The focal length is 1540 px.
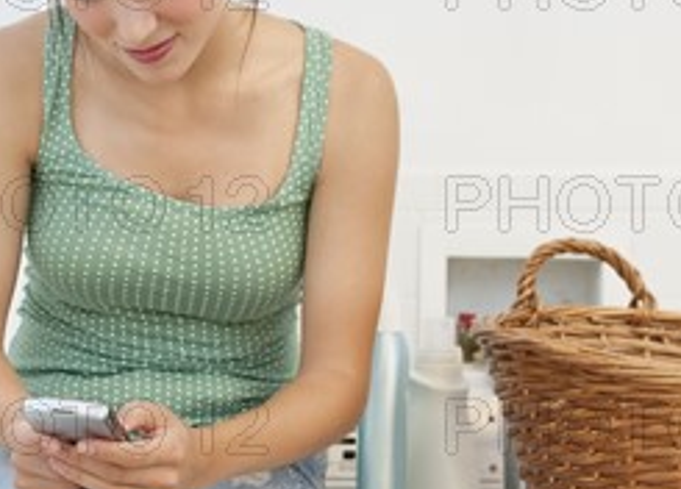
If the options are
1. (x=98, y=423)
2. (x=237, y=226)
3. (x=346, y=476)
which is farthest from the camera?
(x=346, y=476)

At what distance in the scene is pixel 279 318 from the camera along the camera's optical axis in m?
1.59

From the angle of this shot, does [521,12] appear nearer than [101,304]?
No

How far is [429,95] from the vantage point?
211 centimetres

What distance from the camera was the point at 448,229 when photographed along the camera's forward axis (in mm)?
2036

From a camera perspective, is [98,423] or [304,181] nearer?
[98,423]

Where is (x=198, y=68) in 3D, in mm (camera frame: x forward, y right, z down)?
(1519, -140, -174)

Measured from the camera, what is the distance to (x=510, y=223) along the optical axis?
2045mm

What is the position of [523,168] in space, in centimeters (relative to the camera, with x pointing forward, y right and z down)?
(210, 24, -10)

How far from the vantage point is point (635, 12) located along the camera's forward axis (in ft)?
6.97

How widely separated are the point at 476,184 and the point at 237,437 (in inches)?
29.6

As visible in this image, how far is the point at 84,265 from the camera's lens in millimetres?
1465

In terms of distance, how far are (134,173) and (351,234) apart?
219 millimetres

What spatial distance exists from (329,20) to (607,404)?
0.87 m

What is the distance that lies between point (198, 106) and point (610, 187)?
2.40 ft

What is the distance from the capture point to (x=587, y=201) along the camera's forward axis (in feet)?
6.74

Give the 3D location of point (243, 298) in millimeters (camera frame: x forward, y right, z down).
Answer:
(1499, -95, 53)

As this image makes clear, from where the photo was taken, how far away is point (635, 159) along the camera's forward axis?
2119 mm

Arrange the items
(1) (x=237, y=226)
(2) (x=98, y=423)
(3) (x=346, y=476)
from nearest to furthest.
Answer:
(2) (x=98, y=423) → (1) (x=237, y=226) → (3) (x=346, y=476)

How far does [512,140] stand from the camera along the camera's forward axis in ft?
6.92

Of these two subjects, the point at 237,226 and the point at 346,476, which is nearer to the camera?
the point at 237,226

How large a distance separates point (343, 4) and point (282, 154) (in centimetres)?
63

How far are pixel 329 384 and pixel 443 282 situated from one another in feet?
1.94
